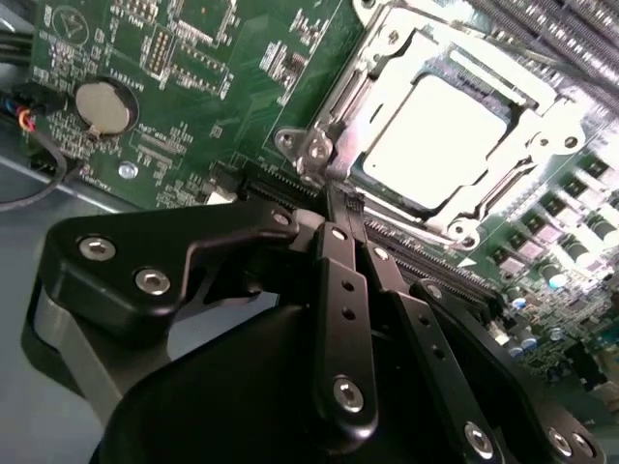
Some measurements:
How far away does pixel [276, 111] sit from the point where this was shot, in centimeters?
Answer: 14.6 centimeters
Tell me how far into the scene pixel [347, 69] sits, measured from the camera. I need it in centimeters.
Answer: 13.1 centimeters
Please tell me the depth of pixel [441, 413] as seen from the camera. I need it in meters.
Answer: 0.068 meters
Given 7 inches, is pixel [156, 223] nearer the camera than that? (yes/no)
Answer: yes
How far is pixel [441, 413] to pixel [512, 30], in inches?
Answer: 4.8 inches
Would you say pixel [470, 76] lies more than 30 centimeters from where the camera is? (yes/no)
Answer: no
